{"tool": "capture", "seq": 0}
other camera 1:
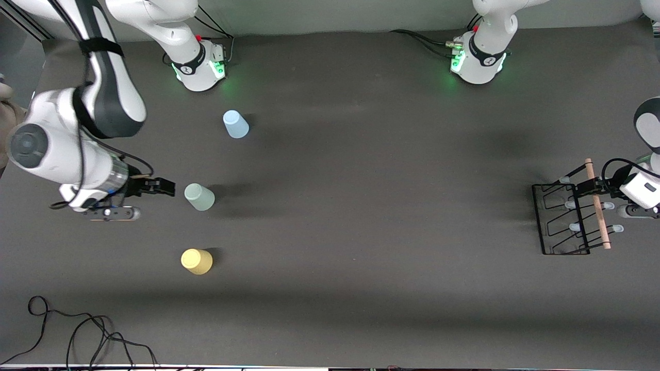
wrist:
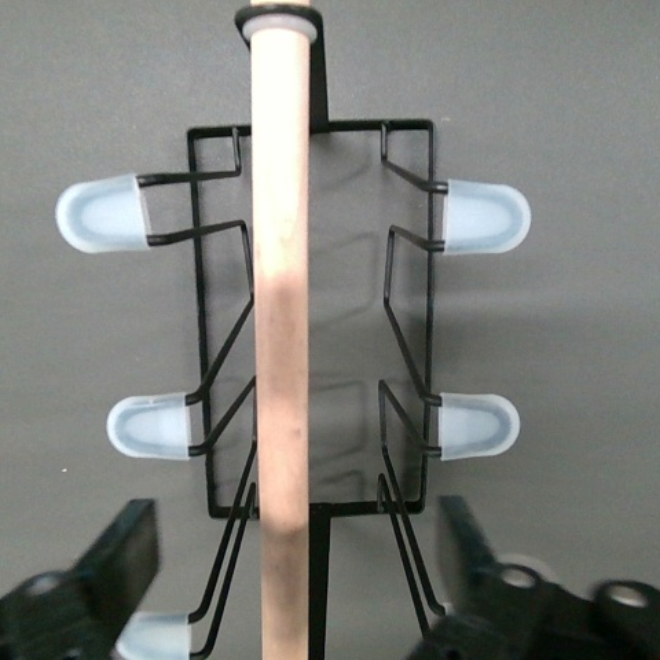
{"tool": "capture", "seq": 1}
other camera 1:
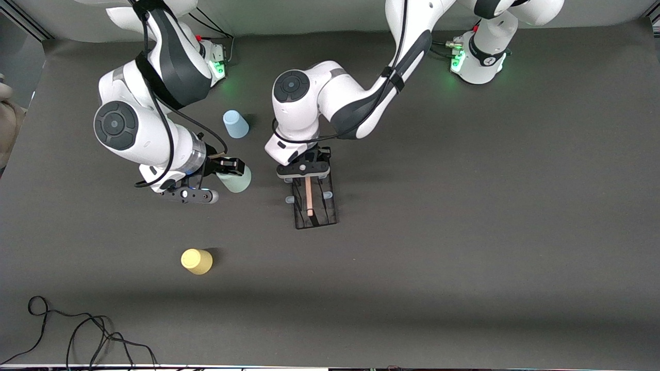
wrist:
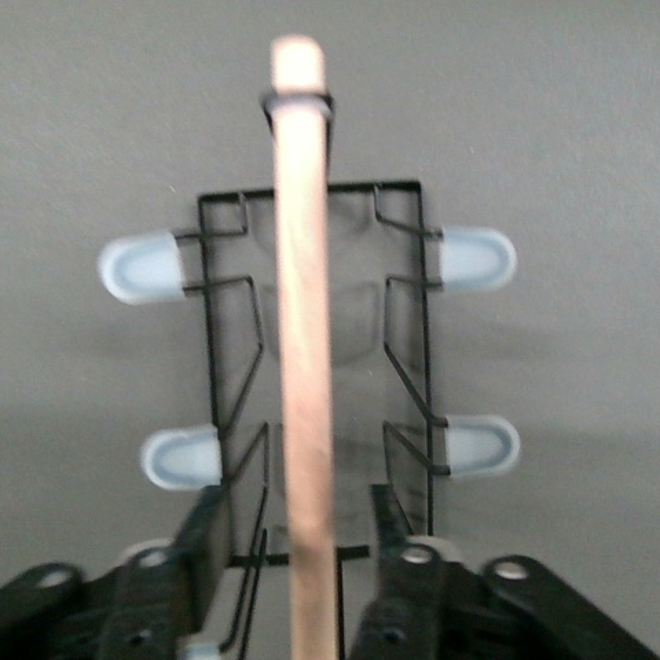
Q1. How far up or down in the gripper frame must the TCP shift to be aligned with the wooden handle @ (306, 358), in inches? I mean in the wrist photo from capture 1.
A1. 2 inches up.

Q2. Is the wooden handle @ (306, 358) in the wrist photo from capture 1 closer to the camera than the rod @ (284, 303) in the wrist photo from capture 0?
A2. No.

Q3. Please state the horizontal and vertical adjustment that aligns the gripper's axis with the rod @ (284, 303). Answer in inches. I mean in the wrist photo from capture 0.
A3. 0 inches left / 3 inches up.

